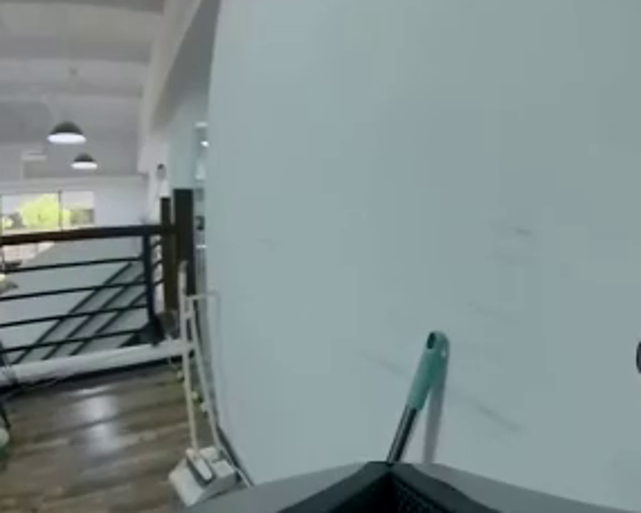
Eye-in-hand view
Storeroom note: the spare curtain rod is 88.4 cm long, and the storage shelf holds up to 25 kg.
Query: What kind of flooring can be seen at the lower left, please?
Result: Wood-look plank flooring
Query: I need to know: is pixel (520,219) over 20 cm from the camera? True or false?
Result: true
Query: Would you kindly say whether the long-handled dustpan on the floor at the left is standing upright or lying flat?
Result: Standing upright
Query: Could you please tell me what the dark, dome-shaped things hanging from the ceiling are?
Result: They are pendant lamps.
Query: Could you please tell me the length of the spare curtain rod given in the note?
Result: 88.4 cm
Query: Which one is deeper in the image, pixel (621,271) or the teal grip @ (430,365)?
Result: teal grip @ (430,365)
